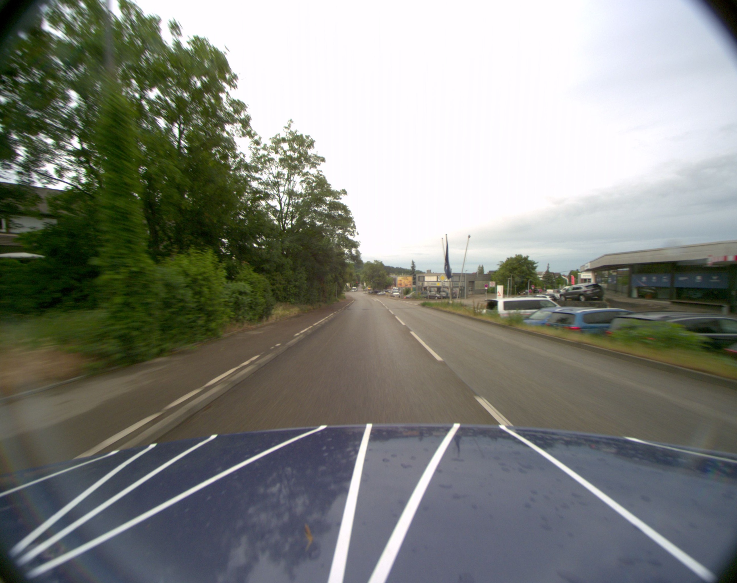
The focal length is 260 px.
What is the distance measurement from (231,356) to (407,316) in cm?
1049

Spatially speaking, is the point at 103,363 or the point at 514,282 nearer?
the point at 103,363

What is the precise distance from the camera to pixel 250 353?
270 inches

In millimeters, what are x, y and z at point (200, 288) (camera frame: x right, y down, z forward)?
(-5070, -165, 7723)

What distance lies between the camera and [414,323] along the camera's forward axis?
12356 millimetres

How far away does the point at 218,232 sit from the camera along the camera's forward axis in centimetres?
1595

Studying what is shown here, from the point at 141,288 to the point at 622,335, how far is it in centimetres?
1075

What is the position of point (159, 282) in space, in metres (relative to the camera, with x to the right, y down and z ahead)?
(-4.79, -0.26, 5.88)

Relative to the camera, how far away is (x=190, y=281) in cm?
723

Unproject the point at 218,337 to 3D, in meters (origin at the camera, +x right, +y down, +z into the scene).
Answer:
(-4.75, 1.35, 8.10)

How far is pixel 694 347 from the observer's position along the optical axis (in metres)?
5.02

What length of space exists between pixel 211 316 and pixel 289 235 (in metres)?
13.9

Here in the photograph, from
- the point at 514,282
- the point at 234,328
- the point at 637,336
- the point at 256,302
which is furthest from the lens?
the point at 514,282

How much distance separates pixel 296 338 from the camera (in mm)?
9134

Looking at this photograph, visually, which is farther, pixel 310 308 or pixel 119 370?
pixel 310 308

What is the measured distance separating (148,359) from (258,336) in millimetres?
4066

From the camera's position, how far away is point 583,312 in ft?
33.0

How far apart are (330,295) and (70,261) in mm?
22559

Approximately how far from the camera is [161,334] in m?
6.40

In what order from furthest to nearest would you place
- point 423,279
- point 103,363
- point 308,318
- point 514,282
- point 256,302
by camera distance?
1. point 514,282
2. point 423,279
3. point 308,318
4. point 256,302
5. point 103,363

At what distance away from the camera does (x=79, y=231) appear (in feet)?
34.4

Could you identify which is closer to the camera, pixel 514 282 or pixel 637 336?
pixel 637 336

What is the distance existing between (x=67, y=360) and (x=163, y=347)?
181 cm
